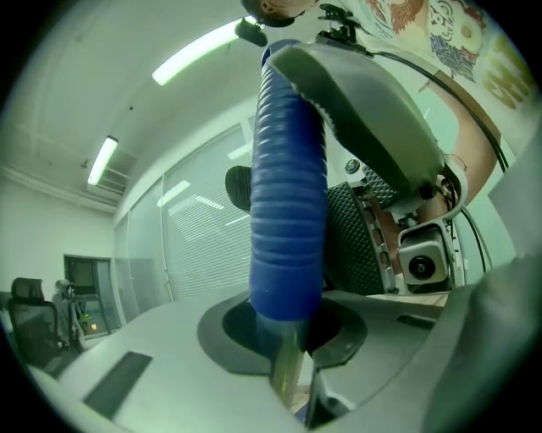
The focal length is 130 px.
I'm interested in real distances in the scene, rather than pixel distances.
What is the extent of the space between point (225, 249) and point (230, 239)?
0.274ft

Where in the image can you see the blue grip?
(288, 195)

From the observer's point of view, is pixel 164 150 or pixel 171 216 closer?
pixel 171 216

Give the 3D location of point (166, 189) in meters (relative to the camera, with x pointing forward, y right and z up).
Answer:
(1.294, -1.338, 0.345)

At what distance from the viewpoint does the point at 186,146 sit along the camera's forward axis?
4.366ft

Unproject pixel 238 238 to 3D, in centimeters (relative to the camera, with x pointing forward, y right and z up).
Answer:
(89.6, -25.8, -15.5)

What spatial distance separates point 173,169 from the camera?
4.368 feet

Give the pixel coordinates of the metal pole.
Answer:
(288, 373)

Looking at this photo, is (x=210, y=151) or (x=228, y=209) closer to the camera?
(x=228, y=209)

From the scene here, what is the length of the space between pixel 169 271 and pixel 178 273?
15.3cm

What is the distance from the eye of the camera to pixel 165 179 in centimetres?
134.1

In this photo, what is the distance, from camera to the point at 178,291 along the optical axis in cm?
96.9

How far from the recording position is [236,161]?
1041mm

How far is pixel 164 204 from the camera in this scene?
124.6 centimetres

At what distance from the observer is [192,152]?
4.134 feet

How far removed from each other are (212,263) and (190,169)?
1043 millimetres

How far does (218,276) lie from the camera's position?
2.911 ft

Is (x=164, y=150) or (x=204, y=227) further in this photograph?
(x=164, y=150)

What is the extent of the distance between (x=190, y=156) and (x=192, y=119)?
34.65 inches
